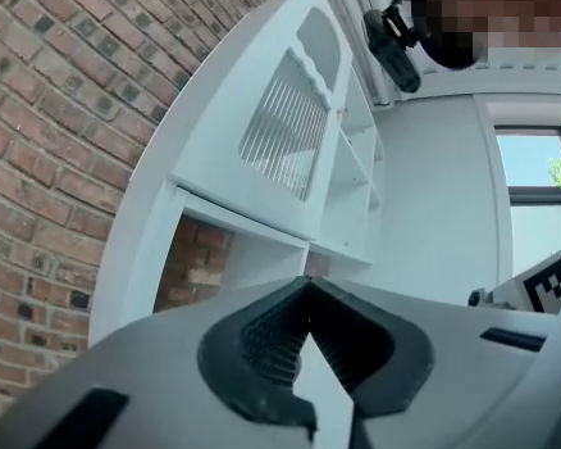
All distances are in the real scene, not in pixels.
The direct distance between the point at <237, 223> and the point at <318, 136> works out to 25.7 centimeters.
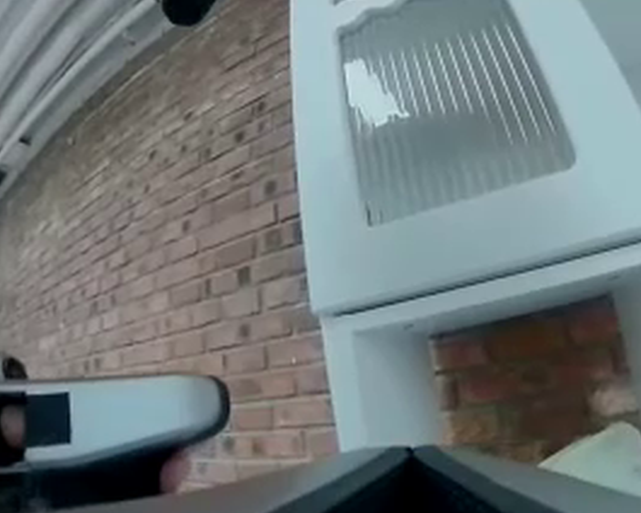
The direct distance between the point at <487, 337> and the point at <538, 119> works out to 37.4 centimeters.
